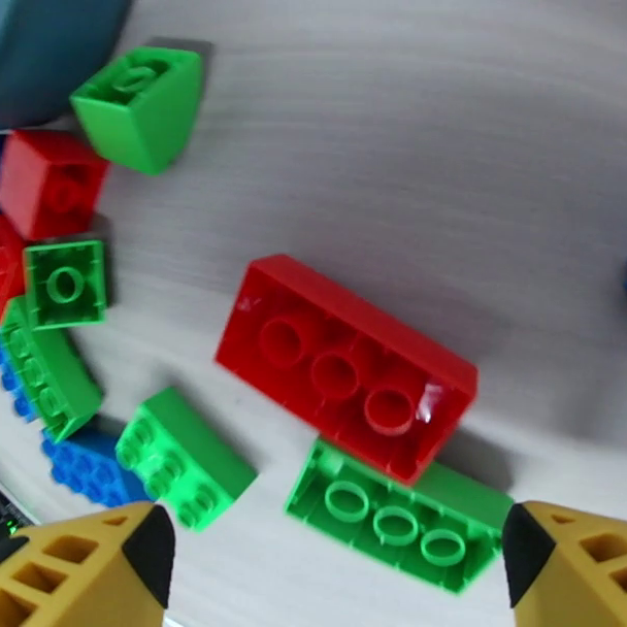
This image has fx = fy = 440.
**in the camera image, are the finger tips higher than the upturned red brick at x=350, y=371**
no

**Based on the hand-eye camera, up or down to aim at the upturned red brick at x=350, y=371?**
up

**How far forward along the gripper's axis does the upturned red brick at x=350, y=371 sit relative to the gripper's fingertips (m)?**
0.033

